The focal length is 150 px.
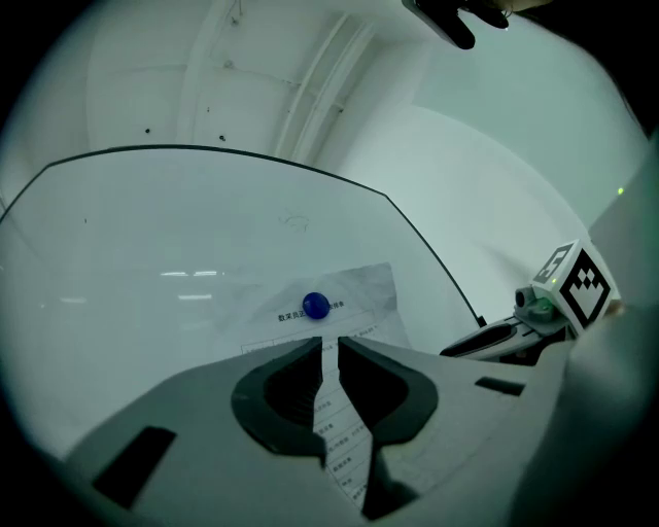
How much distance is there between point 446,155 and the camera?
715mm

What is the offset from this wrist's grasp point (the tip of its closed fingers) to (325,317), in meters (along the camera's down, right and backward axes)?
(0.006, -0.013, -0.051)

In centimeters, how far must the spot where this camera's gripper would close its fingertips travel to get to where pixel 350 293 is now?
9.0

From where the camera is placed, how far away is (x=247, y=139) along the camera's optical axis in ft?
5.01

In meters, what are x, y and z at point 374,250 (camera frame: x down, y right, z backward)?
(-0.022, 0.083, -0.290)

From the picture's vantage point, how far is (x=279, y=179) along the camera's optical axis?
301 millimetres

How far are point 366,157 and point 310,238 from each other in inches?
58.05

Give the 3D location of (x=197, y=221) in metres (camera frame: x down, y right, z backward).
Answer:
(-0.050, -0.165, -0.154)

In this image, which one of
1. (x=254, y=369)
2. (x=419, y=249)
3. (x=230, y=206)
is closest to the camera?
(x=254, y=369)

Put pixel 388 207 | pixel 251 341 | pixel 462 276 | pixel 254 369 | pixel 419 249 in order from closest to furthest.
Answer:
pixel 254 369
pixel 251 341
pixel 419 249
pixel 388 207
pixel 462 276

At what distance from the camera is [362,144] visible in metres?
1.31

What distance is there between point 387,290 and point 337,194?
10.88 inches

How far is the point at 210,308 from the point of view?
0.11 meters

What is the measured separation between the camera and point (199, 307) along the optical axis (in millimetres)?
108

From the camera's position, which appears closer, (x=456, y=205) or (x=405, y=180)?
(x=456, y=205)

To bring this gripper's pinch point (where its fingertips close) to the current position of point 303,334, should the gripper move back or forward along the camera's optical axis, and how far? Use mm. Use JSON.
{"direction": "forward", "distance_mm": 29}

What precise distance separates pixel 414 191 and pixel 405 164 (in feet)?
0.80

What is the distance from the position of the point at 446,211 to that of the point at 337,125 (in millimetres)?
1808

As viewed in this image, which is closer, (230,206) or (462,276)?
(230,206)

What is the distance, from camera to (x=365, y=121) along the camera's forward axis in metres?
1.25

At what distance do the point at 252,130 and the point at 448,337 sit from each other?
2461 millimetres

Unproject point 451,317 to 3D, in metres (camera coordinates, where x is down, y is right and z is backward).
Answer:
(0.122, 0.266, -0.280)

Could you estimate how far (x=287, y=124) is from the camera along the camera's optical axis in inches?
56.51

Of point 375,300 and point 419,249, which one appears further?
point 419,249

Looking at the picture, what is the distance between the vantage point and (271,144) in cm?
167.7

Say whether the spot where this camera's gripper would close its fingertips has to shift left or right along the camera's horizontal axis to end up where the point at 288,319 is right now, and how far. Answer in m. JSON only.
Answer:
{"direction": "left", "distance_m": 0.048}

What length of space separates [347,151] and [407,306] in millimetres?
1808
